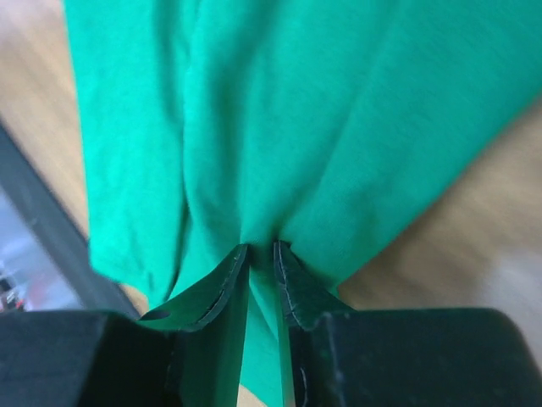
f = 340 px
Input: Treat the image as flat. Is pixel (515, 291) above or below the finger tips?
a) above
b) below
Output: b
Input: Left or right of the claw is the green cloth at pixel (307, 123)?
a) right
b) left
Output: a
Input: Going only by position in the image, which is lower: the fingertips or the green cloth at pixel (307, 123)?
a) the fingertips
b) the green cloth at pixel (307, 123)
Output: a
